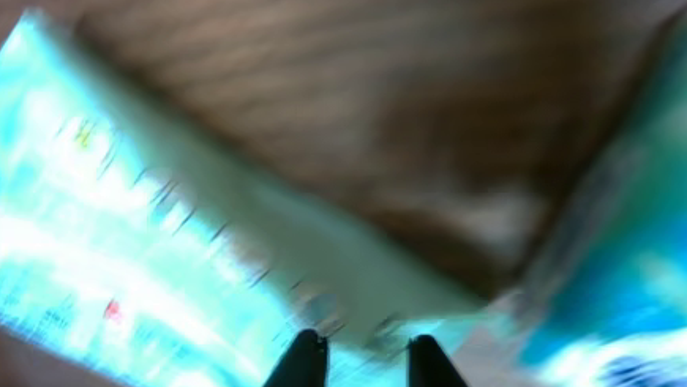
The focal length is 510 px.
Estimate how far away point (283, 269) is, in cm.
10.5
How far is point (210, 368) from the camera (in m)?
0.12
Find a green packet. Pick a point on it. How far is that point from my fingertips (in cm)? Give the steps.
Where the fingertips would meet: at (381, 359), depth ≈ 9.5 cm
Green packet: at (150, 259), depth ≈ 11.1 cm
Ahead = object depth - fingertip depth = 11.1 - 9.5 = 1.6 cm
Right of the fingertips ≈ -5.0 cm
Down from the fingertips ≈ -1.6 cm
Total distance = √(ahead² + right² + down²) = √(1.6² + (-5.0)² + (-1.6)²) = 5.5 cm
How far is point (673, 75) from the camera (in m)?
0.08
